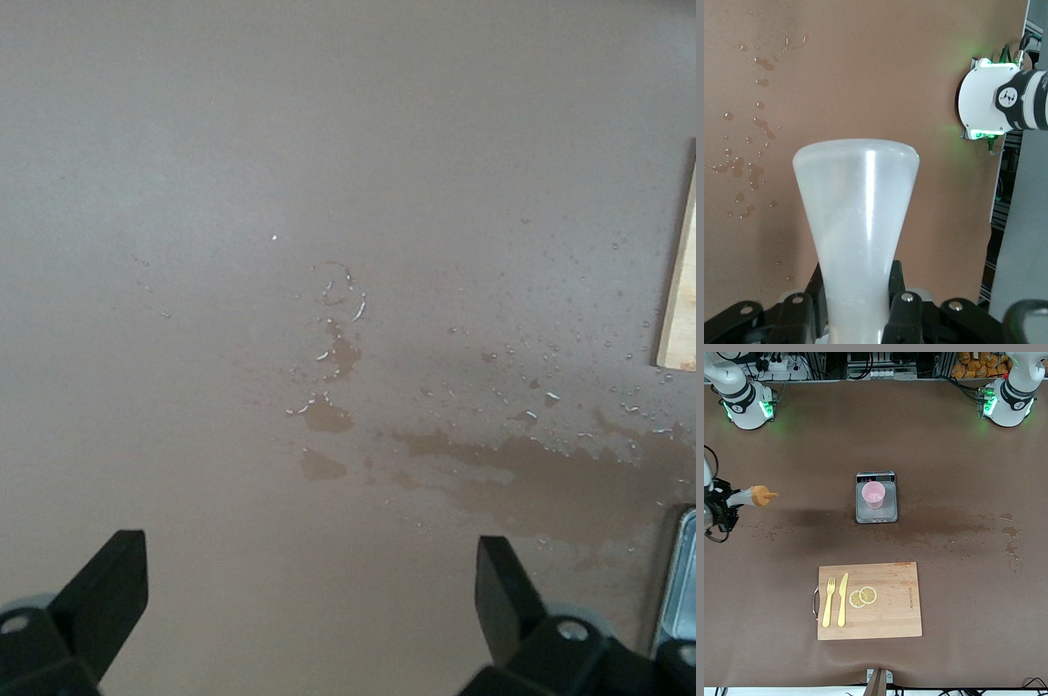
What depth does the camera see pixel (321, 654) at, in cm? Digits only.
63.1

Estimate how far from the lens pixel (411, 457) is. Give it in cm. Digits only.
60.7

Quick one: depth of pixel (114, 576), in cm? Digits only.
12.9

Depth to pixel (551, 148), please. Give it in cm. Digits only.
57.3

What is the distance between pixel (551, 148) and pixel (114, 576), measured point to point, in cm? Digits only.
57.7

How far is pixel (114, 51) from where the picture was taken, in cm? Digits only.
55.0

